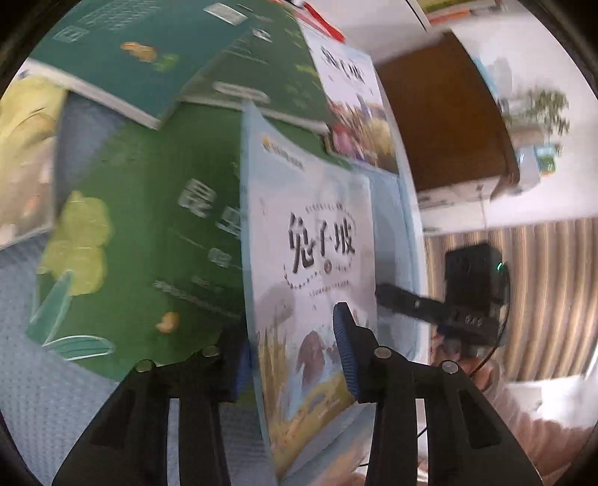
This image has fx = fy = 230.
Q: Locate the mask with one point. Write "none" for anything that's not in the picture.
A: none
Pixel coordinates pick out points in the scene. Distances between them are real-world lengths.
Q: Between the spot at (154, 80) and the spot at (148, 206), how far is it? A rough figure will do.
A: The segment joining the spot at (148, 206) and the spot at (154, 80) has a length of 71 millimeters.
